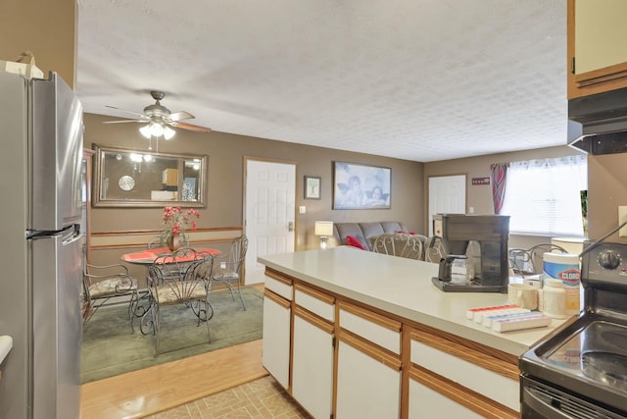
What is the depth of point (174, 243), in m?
3.404
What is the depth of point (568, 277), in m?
1.123
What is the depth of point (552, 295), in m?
1.104
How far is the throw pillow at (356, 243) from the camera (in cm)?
550.0
